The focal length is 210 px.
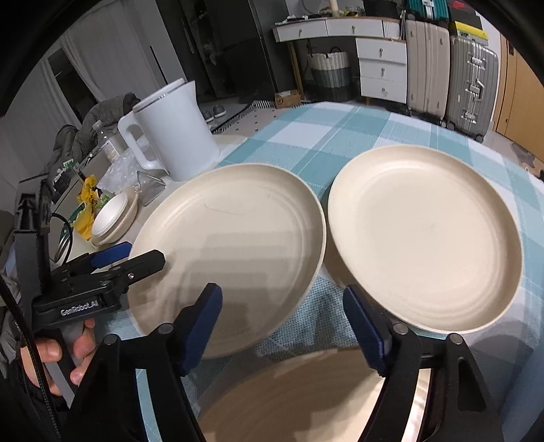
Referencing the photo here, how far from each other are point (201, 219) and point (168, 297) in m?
0.09

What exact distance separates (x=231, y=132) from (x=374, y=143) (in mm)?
1419

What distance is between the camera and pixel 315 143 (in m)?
0.26

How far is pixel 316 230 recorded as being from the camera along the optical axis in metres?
0.16

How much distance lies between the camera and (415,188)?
173 millimetres

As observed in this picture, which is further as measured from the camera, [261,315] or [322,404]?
[261,315]

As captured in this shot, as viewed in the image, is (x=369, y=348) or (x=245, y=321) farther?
(x=245, y=321)

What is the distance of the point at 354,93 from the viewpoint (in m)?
1.30

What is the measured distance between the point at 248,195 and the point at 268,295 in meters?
0.12

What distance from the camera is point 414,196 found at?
0.17 metres

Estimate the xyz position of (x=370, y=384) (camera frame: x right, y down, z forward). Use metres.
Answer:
(0.047, 0.080, 0.082)

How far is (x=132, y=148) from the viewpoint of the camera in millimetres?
384

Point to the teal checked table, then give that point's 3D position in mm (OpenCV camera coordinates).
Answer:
(357, 133), at (107, -143, 256)

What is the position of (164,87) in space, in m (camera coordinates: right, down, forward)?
(-0.237, -0.293, 0.287)

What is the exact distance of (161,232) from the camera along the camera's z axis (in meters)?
0.21

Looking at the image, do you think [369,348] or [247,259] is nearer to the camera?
[369,348]

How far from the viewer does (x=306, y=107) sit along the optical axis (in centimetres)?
34.4

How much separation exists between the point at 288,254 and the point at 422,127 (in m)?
0.30
